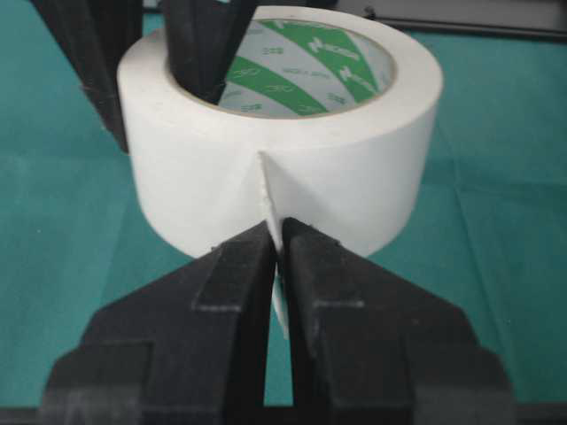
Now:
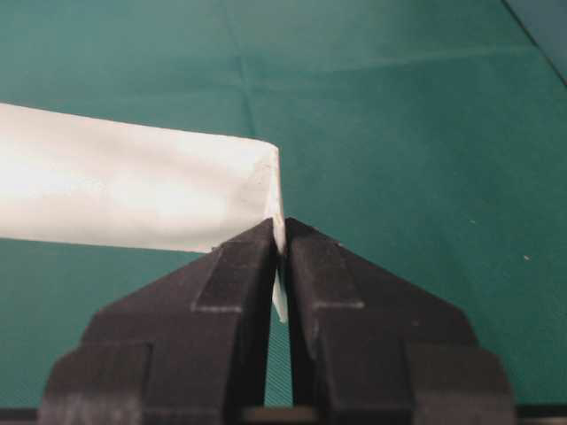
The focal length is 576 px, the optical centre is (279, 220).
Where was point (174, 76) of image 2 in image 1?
hidden
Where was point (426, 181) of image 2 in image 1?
out of view
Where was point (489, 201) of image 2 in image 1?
out of view
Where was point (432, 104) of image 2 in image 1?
out of view
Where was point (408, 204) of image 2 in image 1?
out of view
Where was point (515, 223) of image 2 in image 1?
out of view
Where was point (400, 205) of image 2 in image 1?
out of view
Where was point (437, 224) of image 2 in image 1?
out of view
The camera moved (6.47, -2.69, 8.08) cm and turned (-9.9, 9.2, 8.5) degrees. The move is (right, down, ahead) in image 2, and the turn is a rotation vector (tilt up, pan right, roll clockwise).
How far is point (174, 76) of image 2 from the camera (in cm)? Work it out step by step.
In image 1: hidden, so can't triangulate
Depth ≈ 32.5 cm
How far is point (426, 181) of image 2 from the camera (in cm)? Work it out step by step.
In image 1: out of view, so can't triangulate
Depth ≈ 28.7 cm
